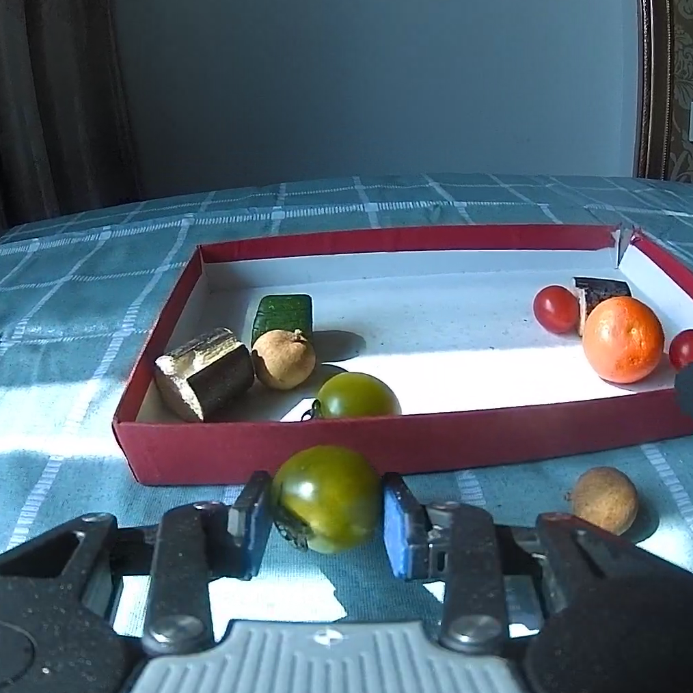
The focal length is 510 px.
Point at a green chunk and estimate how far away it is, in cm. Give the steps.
Location: (282, 314)
Opposite edges: (253, 320), (312, 318)
Span in the image = sqrt((312 - 253)**2 + (320 - 318)**2) = 59 px
Real span ~ 3.0 cm
Distance from the camera = focal length * real span / span in the image = 510 * 3.0 / 59 = 25.9 cm
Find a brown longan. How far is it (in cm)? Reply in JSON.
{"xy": [604, 499], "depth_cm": 15.3}
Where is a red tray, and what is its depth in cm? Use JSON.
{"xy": [409, 435], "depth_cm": 17.8}
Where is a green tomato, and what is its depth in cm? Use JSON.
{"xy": [327, 499], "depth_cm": 13.5}
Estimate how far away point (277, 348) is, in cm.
23.5
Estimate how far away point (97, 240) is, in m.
0.48
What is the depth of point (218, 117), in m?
1.13
